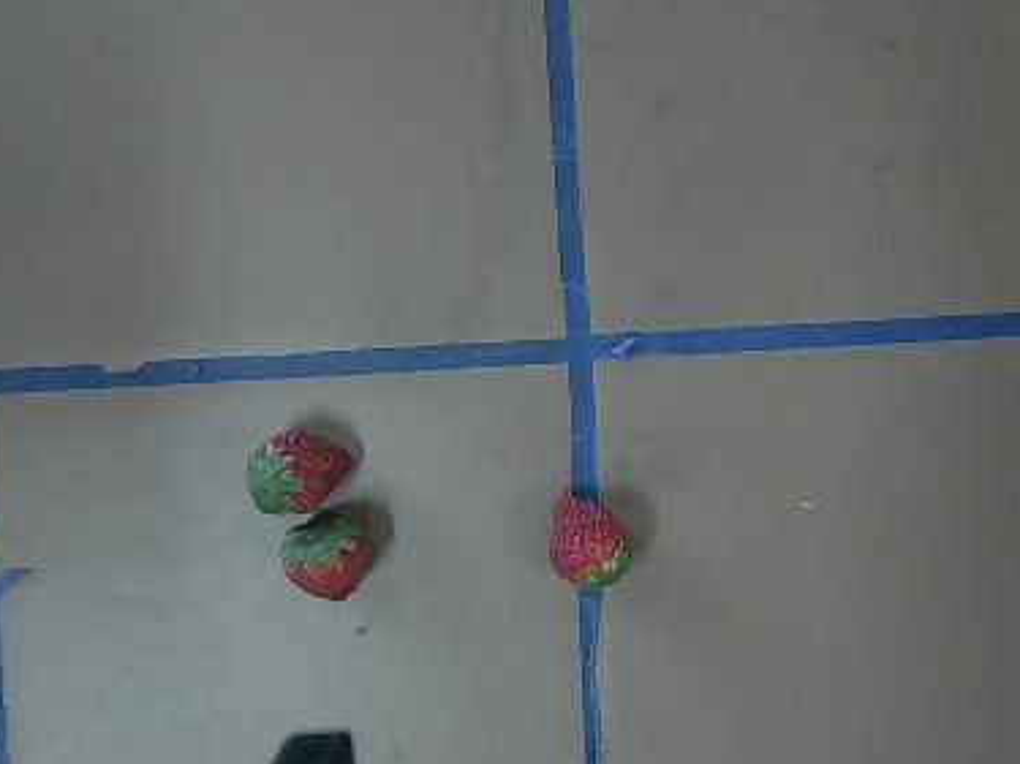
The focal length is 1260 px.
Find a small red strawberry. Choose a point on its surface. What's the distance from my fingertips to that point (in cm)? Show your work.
Where the fingertips would meet: at (733, 755), depth ≈ 16.0 cm
Small red strawberry: at (297, 471), depth ≈ 47.8 cm
Ahead = object depth − fingertip depth = 47.8 − 16.0 = 31.8 cm
Right of the fingertips ≈ -14.1 cm
Down from the fingertips ≈ 0.7 cm
Distance = √(ahead² + right² + down²) = √(31.8² + (-14.1)² + 0.7²) = 34.8 cm
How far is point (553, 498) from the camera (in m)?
0.510
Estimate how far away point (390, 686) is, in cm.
51.3
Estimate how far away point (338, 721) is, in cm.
51.3
